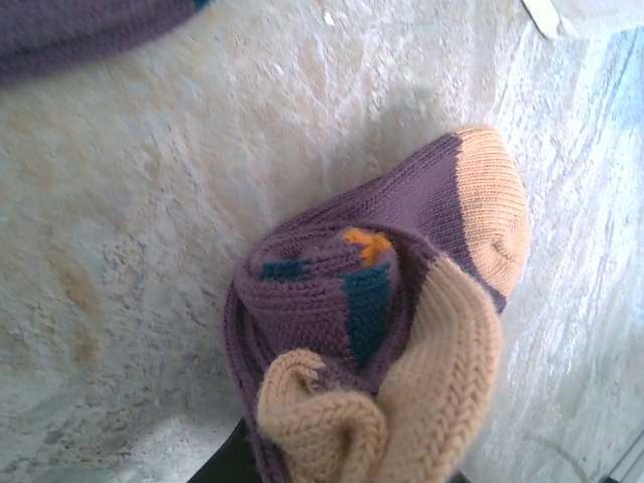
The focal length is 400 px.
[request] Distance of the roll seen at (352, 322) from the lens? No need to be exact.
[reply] ~7 centimeters
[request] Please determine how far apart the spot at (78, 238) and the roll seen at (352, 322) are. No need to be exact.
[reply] ~6 centimeters
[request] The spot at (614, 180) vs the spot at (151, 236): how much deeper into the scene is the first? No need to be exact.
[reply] ~18 centimeters
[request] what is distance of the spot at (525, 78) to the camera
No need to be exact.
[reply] ~18 centimeters
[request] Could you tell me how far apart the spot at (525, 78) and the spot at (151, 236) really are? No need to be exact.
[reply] ~17 centimeters
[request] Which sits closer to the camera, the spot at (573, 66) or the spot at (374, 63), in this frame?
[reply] the spot at (374, 63)
